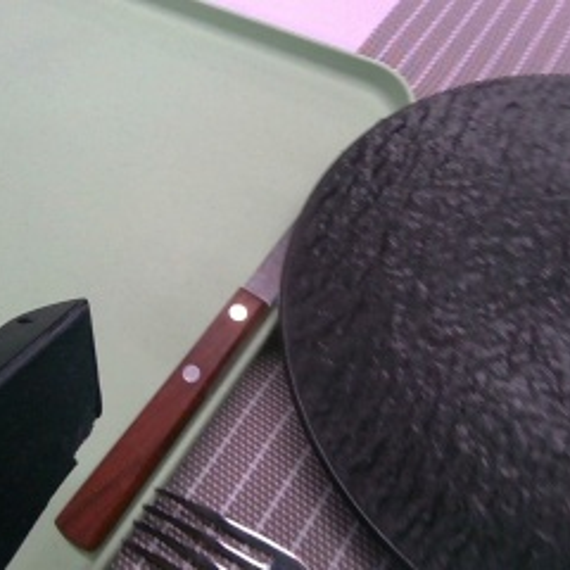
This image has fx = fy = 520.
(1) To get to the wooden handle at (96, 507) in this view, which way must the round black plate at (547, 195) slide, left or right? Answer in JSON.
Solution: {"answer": "left"}
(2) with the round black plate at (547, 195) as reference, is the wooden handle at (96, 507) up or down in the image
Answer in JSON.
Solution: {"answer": "down"}
